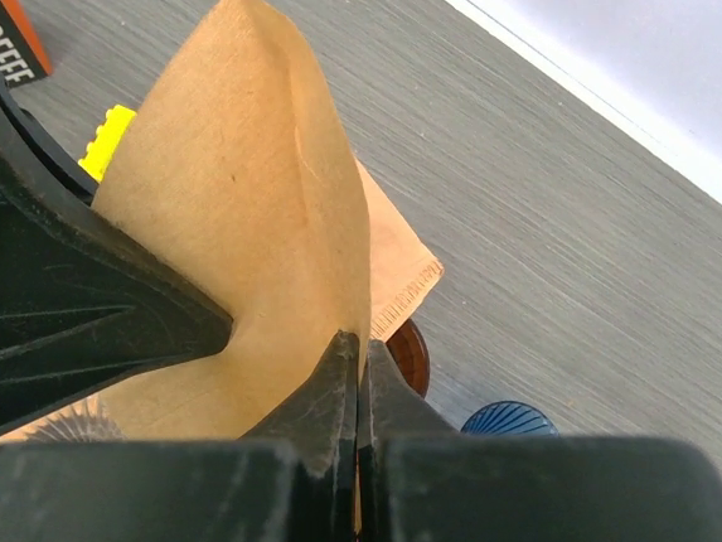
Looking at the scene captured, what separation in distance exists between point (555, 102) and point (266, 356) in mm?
521

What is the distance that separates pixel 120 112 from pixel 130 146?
0.353m

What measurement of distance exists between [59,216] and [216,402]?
73mm

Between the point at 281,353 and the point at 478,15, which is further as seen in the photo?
the point at 478,15

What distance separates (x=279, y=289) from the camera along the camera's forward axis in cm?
14.6

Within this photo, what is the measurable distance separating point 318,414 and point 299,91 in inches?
2.91

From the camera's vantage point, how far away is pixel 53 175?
0.404ft

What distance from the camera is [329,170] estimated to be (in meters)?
0.129

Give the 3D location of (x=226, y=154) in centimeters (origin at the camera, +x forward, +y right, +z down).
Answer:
(13.3, -3.2, -2.8)

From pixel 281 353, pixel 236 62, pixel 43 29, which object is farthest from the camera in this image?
pixel 43 29

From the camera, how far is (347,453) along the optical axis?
0.247 feet

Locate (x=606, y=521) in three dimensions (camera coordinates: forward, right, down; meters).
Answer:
(0.031, 0.014, 0.015)

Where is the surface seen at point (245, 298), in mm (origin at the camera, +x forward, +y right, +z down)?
(151, -32, 8)

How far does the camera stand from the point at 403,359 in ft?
1.368

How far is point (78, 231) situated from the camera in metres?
0.109

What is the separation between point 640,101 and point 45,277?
618 millimetres

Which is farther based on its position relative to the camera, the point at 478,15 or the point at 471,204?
the point at 478,15

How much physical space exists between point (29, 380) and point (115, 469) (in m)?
0.117

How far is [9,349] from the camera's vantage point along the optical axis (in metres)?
0.116

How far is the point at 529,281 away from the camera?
0.525 metres

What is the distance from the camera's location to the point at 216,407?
0.514ft

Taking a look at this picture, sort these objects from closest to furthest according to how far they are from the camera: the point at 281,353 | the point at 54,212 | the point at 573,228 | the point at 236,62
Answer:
the point at 54,212 → the point at 236,62 → the point at 281,353 → the point at 573,228

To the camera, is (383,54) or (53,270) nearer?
(53,270)
